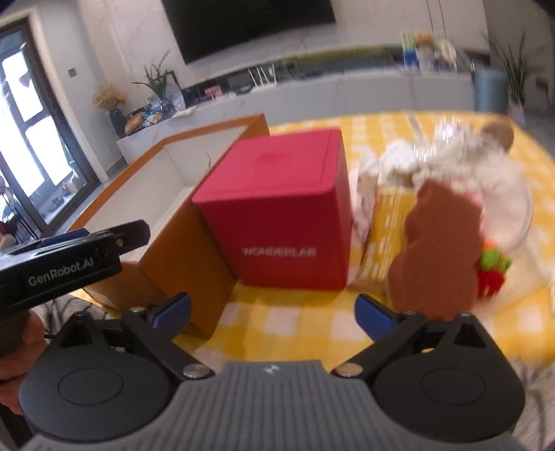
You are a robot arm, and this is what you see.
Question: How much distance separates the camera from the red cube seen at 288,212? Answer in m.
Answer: 0.187m

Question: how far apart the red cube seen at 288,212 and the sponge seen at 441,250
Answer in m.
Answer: 0.118m

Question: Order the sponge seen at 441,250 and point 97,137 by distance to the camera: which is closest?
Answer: the sponge seen at 441,250

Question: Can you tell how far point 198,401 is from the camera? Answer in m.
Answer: 0.047m

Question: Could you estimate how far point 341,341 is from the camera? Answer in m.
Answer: 0.204m

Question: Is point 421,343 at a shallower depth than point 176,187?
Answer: yes

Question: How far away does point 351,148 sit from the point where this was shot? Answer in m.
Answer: 0.450m

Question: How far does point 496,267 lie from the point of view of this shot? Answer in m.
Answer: 0.155m

